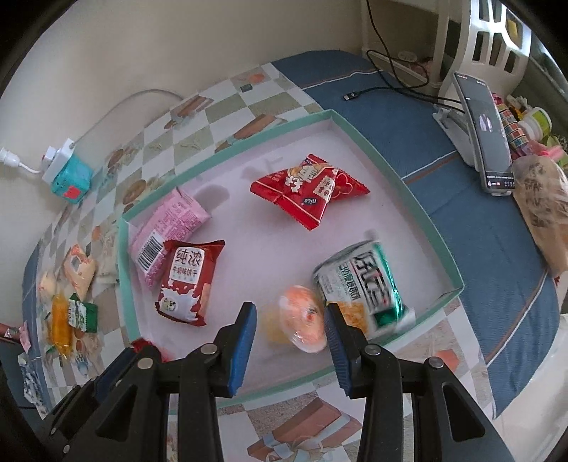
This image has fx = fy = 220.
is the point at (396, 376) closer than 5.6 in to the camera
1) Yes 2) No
1) Yes
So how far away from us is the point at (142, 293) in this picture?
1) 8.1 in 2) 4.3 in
1) 8.1 in
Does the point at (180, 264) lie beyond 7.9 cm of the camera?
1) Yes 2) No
1) Yes
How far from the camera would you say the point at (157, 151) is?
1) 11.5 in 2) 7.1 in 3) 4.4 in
1) 11.5 in
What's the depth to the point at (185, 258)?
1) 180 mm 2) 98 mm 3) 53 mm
1) 180 mm
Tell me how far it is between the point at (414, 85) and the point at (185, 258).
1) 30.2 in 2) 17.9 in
2) 17.9 in
